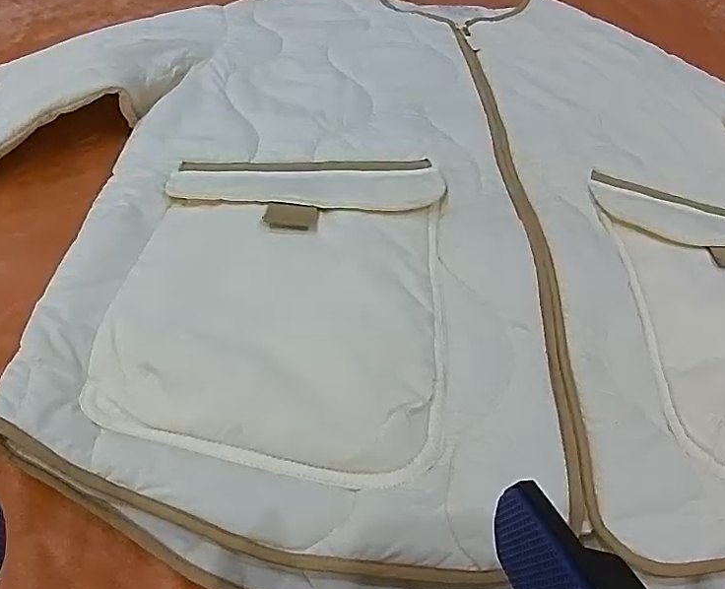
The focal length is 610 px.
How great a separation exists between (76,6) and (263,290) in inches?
21.13

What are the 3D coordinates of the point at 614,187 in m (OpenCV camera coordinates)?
(0.165, -0.069, 0.369)

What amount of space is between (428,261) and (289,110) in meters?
0.164

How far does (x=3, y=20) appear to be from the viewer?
0.575 meters

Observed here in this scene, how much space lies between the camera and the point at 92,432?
0.222 metres

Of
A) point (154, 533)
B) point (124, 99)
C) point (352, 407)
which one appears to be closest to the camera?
point (154, 533)

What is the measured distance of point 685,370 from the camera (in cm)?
26.7

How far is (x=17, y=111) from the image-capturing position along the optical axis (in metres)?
0.354

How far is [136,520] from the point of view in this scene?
209mm

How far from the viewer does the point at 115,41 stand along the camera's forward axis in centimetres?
44.3

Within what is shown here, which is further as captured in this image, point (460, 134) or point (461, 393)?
point (460, 134)

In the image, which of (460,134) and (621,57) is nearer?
(460,134)

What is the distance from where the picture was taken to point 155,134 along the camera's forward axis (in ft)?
1.189

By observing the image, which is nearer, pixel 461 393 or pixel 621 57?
pixel 461 393

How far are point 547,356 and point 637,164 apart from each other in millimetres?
201

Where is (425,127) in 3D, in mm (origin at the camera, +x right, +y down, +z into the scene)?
(44, -112, 400)

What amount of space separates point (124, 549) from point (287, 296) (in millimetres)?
132

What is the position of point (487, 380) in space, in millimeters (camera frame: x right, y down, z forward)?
(54, 36, 259)

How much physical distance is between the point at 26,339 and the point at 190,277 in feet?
0.272

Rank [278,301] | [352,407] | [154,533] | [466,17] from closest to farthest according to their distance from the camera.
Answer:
[154,533] < [352,407] < [278,301] < [466,17]

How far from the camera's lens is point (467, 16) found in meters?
0.554

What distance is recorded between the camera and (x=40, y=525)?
8.47 inches

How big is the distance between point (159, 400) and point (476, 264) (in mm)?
167
